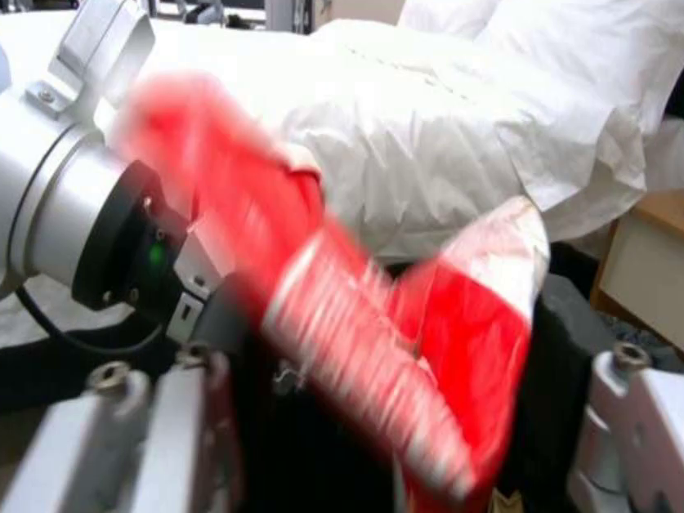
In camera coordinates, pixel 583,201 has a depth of 29 in.
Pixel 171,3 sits 188 in from the camera.
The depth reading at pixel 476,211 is 29 in.
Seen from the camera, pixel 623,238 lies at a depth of 31 in.
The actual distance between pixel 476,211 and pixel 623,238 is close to 13 in.
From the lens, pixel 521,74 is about 32 in away.
